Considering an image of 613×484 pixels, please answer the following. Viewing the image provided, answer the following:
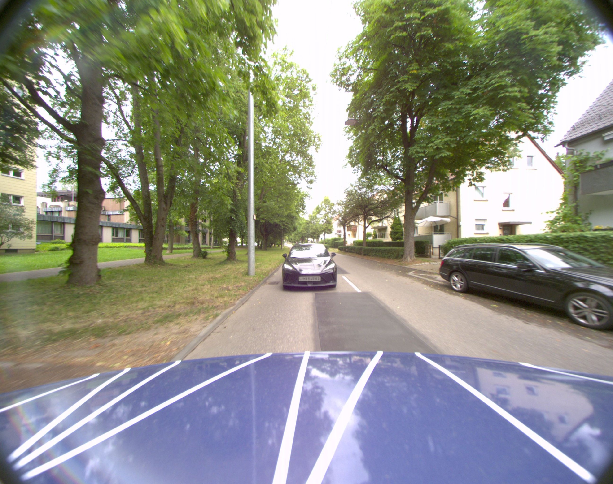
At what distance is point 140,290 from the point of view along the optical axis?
7.03 metres

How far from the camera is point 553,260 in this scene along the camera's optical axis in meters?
4.82

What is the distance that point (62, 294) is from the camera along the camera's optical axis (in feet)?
19.1

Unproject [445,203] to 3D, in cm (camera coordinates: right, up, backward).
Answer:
(1314, 388, -2046)

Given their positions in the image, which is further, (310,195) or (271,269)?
(310,195)

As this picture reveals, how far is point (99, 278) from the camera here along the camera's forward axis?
6.51m

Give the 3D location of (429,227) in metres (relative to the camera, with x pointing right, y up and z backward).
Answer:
(12.91, 1.74, -22.85)

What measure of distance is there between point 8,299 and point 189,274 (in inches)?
215

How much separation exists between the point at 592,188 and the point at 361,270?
1103cm

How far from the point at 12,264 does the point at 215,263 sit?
454 inches

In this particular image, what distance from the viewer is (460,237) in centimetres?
1872

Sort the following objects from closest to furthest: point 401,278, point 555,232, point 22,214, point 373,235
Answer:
point 401,278, point 555,232, point 22,214, point 373,235

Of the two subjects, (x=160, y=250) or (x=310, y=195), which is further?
(x=310, y=195)

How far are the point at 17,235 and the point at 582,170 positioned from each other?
130 feet

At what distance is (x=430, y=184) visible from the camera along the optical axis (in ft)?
42.1

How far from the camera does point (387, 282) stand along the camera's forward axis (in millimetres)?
9042

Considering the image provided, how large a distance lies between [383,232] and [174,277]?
3012 cm

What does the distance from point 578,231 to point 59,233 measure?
4769cm

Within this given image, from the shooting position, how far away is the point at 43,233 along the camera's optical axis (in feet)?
85.9

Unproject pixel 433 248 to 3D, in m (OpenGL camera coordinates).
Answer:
(10.60, -0.34, -18.19)

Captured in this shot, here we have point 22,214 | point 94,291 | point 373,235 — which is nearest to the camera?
point 94,291

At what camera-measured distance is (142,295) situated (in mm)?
6404

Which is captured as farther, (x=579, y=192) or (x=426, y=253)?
(x=426, y=253)
